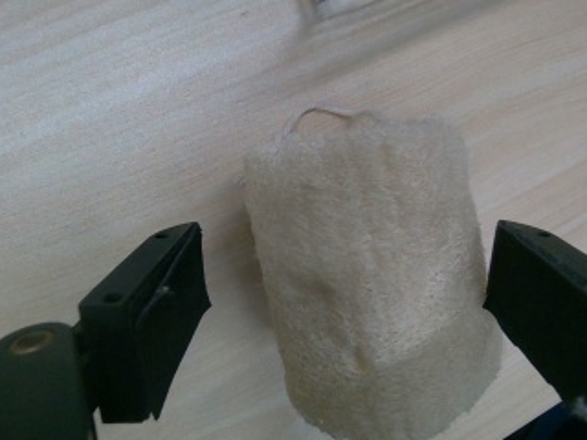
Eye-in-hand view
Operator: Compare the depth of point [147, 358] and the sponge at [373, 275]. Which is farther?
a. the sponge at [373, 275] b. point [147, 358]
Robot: a.
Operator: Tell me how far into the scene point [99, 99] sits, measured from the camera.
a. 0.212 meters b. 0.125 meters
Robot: b.
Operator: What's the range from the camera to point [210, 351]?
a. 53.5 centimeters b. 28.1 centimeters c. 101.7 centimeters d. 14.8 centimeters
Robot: d.
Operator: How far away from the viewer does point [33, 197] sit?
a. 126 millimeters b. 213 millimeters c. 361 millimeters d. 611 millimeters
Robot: a.
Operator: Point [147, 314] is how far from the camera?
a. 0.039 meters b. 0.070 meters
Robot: b.
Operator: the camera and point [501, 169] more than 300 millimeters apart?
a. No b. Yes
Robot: a.
